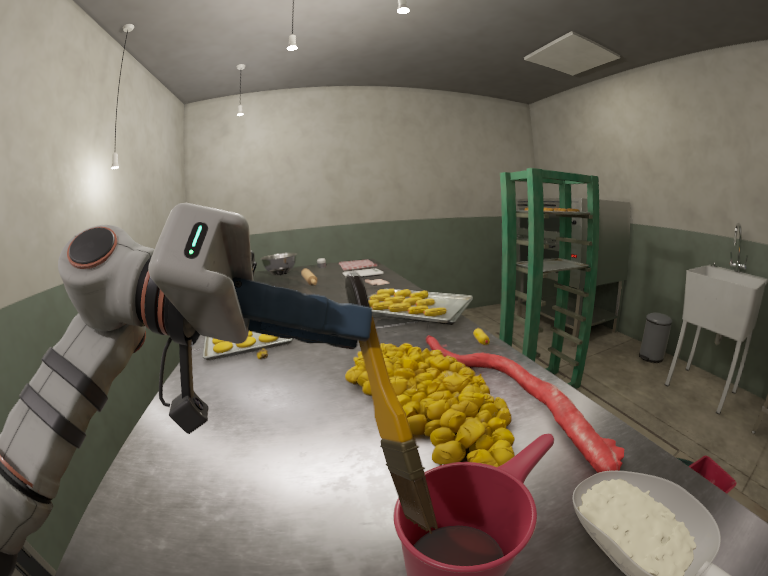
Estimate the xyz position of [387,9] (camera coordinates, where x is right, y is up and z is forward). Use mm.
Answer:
(23, 1805, 1528)

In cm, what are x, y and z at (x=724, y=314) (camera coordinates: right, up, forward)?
(209.4, -16.3, 116.4)

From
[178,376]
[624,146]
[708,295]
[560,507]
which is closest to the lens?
[560,507]

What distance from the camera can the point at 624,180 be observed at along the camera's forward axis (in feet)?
7.68

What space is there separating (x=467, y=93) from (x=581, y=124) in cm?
135.9

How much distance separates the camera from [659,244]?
207.7cm

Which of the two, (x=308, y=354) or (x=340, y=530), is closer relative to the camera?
(x=340, y=530)

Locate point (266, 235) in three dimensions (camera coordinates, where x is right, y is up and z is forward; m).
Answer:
(-1.181, 0.528, 3.049)

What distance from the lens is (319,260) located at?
7.414 feet

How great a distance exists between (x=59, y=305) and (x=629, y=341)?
13.552 feet

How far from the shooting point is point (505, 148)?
346.2 cm

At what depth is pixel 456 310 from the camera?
1.11 meters

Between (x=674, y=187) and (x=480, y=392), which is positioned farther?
(x=674, y=187)

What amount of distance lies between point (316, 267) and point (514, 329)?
2.04m

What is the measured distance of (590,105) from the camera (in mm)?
2483

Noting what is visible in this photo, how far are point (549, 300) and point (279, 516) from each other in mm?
3546

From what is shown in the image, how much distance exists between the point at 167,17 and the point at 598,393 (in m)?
3.69

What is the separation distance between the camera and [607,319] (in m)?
2.56

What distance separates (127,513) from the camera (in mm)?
289

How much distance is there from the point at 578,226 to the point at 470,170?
5.127 ft

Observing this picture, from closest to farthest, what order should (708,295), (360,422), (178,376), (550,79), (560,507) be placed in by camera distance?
(560,507), (360,422), (178,376), (708,295), (550,79)

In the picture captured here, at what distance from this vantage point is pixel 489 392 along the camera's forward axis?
0.60 metres

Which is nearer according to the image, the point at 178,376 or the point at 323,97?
the point at 178,376
